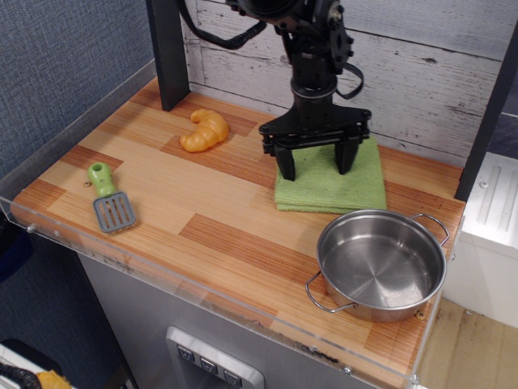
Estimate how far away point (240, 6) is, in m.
0.323
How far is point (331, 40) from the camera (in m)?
0.368
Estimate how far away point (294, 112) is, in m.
0.464
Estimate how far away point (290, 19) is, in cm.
32.2
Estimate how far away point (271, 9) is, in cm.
29.5
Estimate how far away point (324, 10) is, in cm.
33.9
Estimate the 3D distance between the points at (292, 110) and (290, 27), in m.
0.123
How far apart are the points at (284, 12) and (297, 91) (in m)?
0.118
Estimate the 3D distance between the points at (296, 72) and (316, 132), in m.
0.062
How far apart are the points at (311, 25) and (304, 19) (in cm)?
0.6
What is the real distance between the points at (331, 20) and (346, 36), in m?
0.044
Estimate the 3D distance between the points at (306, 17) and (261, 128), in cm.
14.0
